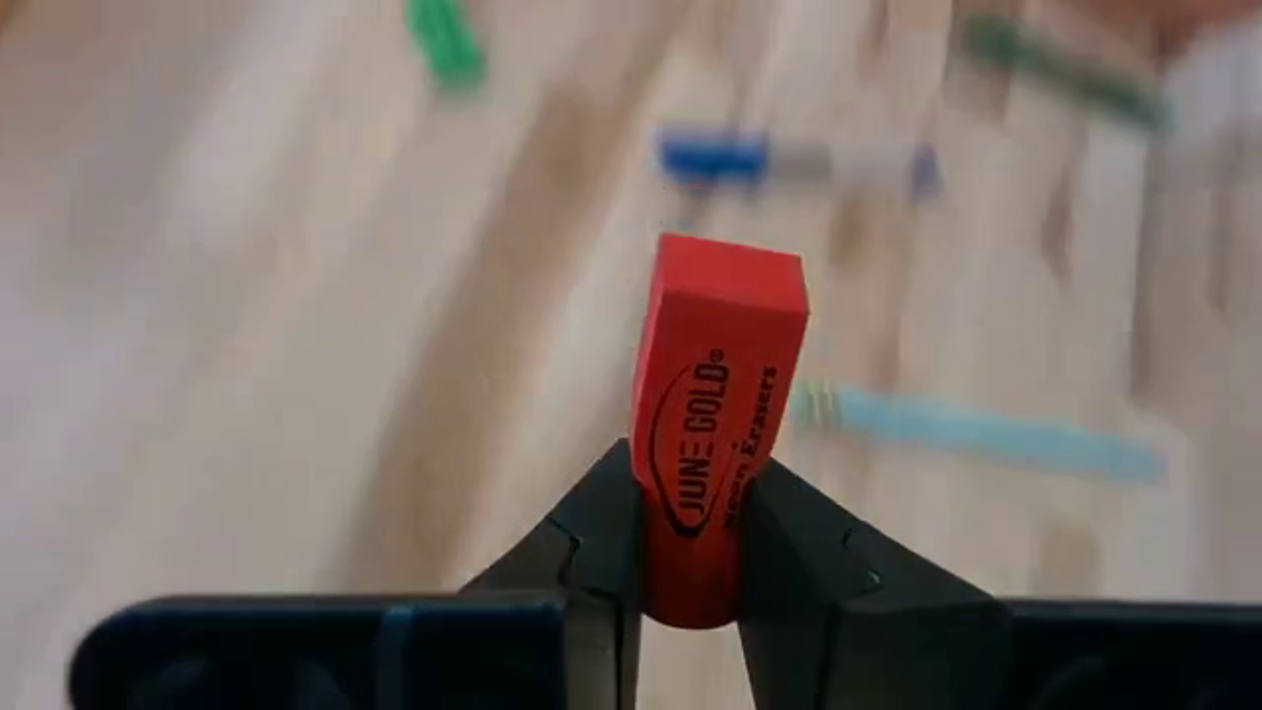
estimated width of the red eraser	0.018 m
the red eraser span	0.053 m
